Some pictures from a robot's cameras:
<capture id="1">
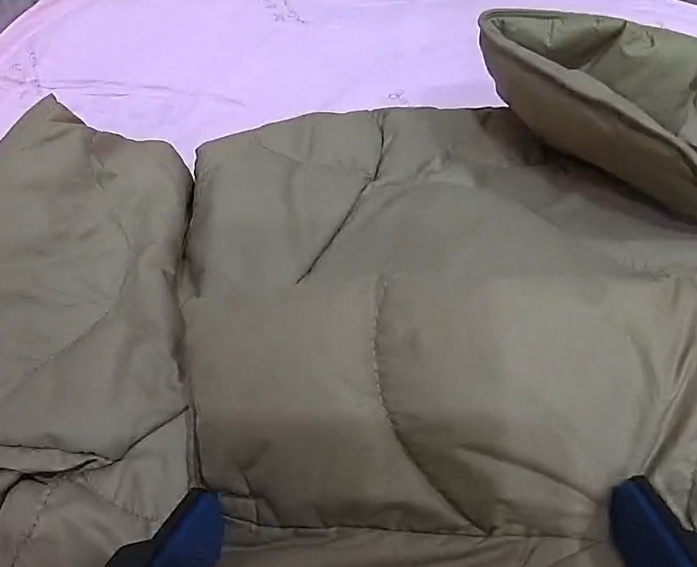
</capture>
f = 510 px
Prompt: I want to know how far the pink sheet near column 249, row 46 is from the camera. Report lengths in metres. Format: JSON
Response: {"answer_m": 0.331}

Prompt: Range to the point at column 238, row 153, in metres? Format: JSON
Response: {"answer_m": 0.203}

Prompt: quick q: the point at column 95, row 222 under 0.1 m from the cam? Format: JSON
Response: {"answer": false}

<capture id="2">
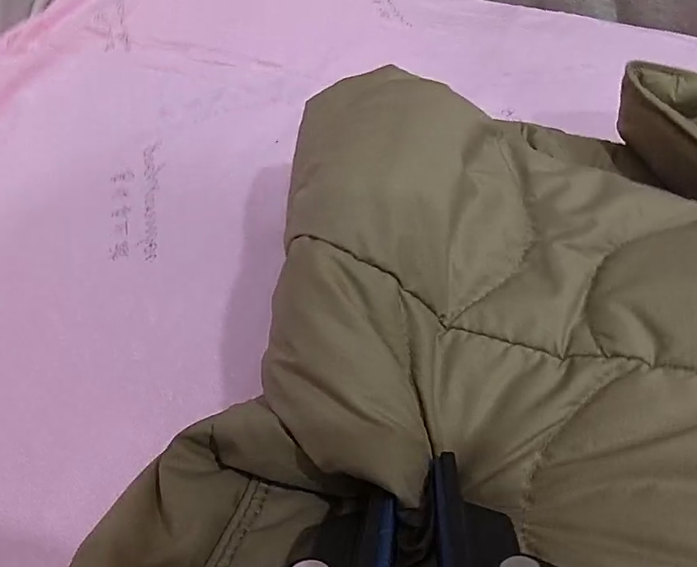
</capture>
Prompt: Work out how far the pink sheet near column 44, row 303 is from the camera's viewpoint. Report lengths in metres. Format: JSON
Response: {"answer_m": 0.192}

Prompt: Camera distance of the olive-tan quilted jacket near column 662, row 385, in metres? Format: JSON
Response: {"answer_m": 0.105}

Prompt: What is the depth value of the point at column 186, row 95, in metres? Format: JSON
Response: {"answer_m": 0.293}

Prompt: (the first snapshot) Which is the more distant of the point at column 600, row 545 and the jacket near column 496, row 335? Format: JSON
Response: {"answer": "jacket near column 496, row 335"}

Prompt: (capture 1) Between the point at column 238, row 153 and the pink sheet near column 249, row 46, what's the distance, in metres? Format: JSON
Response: {"answer_m": 0.174}

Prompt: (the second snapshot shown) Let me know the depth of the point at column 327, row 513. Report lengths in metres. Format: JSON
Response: {"answer_m": 0.105}

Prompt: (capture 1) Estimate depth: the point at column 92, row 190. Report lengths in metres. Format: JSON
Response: {"answer_m": 0.180}

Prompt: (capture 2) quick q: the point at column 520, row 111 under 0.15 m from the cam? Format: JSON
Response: {"answer": false}

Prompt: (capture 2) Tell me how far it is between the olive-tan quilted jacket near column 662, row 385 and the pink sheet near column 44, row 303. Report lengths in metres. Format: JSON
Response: {"answer_m": 0.227}

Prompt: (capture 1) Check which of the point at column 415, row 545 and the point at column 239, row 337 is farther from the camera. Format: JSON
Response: {"answer": "point at column 239, row 337"}

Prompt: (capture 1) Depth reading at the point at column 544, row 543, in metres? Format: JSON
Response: {"answer_m": 0.089}

